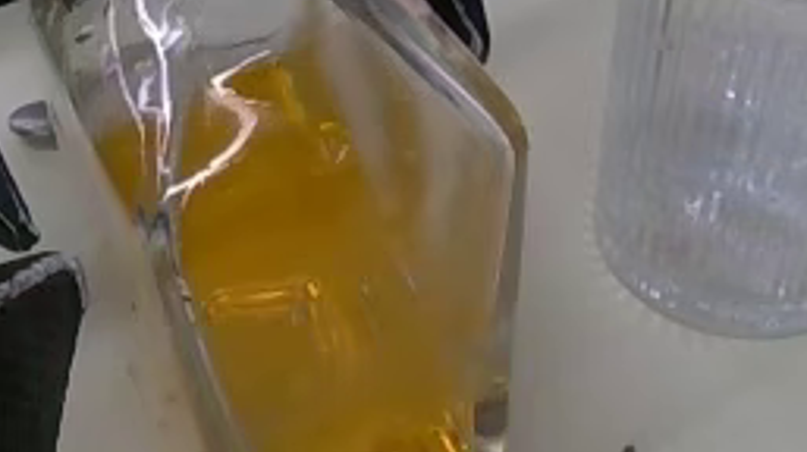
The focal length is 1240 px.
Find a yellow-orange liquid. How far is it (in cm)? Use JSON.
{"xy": [303, 202], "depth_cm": 16.1}
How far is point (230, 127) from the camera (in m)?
0.155
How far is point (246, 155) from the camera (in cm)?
15.6
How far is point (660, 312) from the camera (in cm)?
27.9
